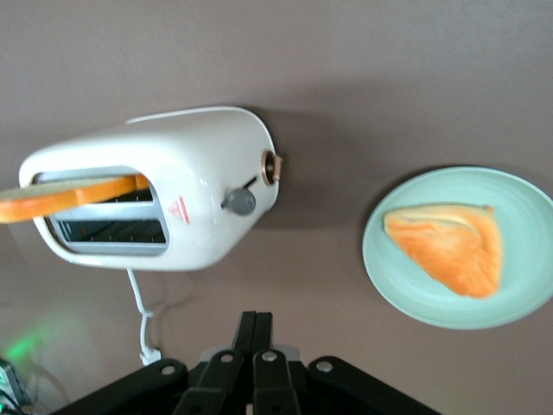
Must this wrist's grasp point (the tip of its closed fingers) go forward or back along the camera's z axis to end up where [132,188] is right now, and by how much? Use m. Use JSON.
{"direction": "forward", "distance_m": 0.139}

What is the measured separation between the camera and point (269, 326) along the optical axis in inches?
5.36

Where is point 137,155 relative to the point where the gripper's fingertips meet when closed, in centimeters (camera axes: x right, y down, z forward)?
(-10.5, -9.6, 11.2)

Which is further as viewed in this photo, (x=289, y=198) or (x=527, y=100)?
(x=289, y=198)

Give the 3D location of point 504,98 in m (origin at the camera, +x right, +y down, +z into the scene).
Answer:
(0.212, -0.103, 0.312)

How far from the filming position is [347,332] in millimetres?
479

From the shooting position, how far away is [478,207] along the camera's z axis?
1.149 ft

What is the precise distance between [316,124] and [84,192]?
24.1 centimetres

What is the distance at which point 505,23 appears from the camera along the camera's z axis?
0.951 ft

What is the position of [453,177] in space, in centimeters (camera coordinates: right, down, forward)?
(18.2, -3.2, 34.7)

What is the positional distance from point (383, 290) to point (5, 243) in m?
0.714

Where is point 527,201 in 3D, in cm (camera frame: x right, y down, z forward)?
(24.9, -0.6, 33.2)

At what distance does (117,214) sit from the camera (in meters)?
0.307

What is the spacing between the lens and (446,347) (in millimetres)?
439

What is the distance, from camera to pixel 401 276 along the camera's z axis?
0.410 meters

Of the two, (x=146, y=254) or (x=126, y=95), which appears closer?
(x=146, y=254)

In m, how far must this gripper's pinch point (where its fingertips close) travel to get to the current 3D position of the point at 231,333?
0.435

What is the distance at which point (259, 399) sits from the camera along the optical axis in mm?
80

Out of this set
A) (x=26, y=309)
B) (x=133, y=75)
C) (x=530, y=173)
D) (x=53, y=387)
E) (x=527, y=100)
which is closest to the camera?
(x=527, y=100)

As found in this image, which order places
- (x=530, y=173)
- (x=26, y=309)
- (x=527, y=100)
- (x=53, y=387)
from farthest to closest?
(x=53, y=387) > (x=26, y=309) > (x=530, y=173) > (x=527, y=100)

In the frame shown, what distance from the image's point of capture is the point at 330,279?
453 millimetres

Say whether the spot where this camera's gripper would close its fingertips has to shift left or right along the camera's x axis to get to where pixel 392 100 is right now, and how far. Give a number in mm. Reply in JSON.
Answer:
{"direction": "right", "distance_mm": 126}

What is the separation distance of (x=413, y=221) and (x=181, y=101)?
311mm

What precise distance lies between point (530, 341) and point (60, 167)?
0.550m

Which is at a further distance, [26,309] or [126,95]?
[26,309]

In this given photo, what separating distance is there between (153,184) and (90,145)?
7.0cm

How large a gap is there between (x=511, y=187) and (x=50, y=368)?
3.308 ft
